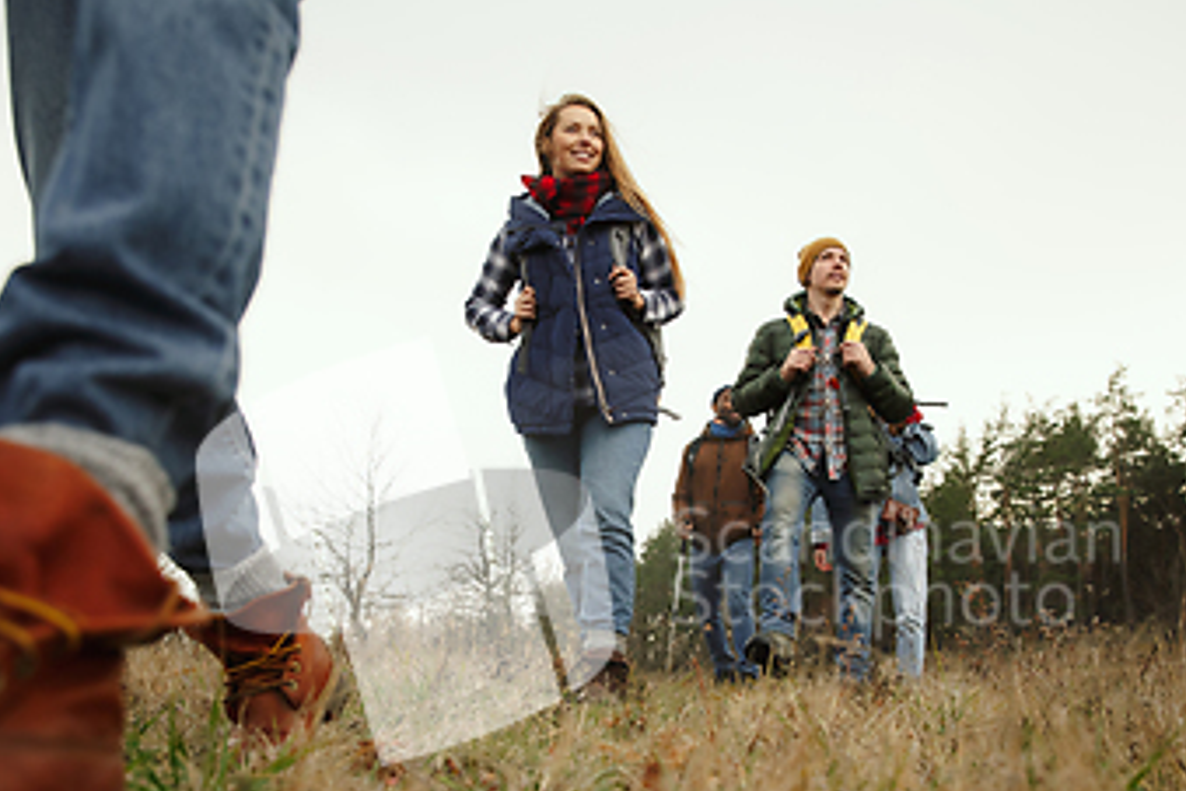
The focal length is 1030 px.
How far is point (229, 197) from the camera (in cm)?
96.6
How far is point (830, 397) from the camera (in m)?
3.555
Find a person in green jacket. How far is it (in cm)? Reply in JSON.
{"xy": [820, 449], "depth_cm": 353.1}
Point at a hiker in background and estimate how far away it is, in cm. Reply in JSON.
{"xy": [586, 362], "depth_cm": 275.2}
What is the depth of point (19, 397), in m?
0.901
